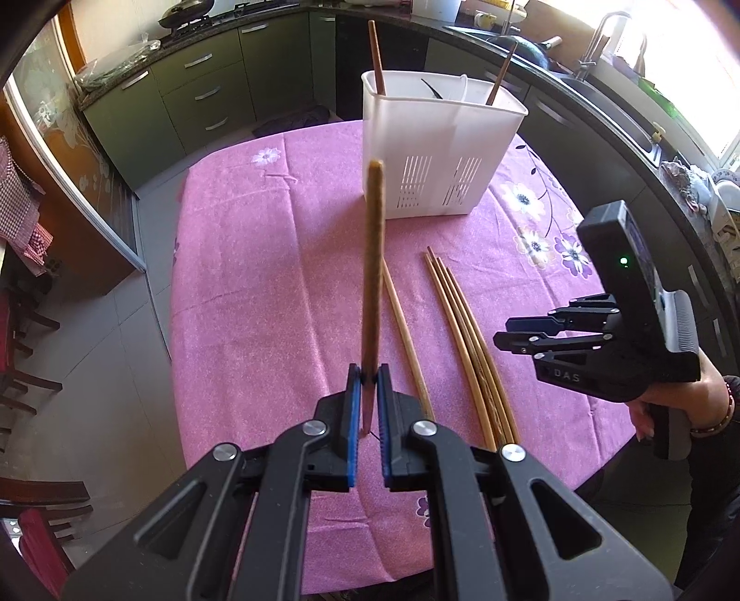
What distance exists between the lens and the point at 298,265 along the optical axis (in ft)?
0.946

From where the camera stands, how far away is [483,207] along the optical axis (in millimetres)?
336

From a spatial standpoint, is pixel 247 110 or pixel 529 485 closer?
pixel 529 485

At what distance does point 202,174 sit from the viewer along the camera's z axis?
344 mm

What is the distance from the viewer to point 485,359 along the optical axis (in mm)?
256

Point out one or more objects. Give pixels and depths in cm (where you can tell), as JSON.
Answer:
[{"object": "white slotted utensil holder", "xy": [439, 152], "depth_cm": 22.5}, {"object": "red-ended chopstick", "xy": [374, 272]}]

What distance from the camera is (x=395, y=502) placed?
0.671 ft

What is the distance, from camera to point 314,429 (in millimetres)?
79

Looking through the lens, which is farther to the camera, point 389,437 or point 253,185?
point 253,185

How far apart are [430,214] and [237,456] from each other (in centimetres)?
31.2

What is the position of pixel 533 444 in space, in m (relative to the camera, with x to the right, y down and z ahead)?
(0.167, 0.142, 0.225)

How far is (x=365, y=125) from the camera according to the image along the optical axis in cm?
22.3

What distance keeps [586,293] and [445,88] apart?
30.4 centimetres

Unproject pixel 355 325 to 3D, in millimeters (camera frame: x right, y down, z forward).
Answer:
(-10, 20, 267)

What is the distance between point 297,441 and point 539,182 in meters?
0.486

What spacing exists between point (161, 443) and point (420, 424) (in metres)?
1.191

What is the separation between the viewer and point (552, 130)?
0.544 m

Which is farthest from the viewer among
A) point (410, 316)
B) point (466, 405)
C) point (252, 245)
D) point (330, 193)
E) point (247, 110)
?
point (247, 110)
